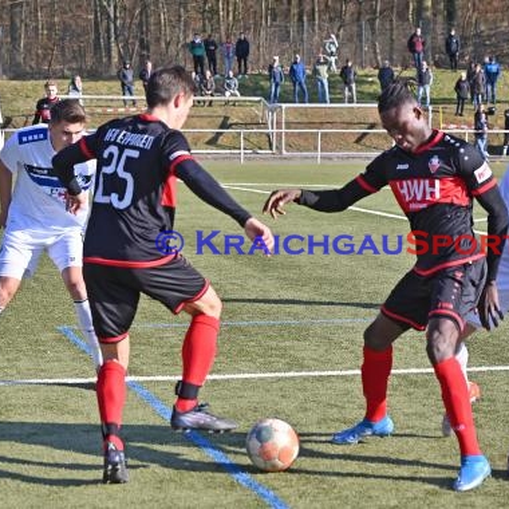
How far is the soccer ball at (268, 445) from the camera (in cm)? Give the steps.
Edges: (245, 444), (299, 444)
Physical size ≈ 27.9 cm
Apparent size = 299 − 245 = 54 px
Focal length ≈ 1280 px
Depth = focal length × physical size / apparent size = 1280 × 27.9 / 54 = 661.3 cm
